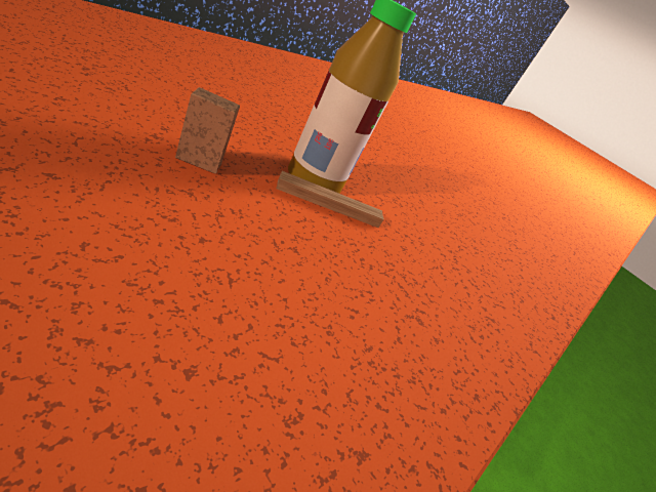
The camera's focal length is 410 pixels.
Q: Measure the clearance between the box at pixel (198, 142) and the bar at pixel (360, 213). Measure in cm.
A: 4.5
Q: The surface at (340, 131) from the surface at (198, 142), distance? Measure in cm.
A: 10.6
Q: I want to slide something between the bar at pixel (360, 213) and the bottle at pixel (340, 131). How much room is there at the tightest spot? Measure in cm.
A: 0.5
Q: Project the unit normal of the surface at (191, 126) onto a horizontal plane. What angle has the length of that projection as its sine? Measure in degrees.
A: 90
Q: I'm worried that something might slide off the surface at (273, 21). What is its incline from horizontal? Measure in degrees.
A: 90
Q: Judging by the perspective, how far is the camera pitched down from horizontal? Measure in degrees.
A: 32
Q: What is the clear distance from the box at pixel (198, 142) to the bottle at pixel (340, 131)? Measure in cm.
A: 6.2
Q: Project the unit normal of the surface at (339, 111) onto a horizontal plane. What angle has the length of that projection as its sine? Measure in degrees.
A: 90
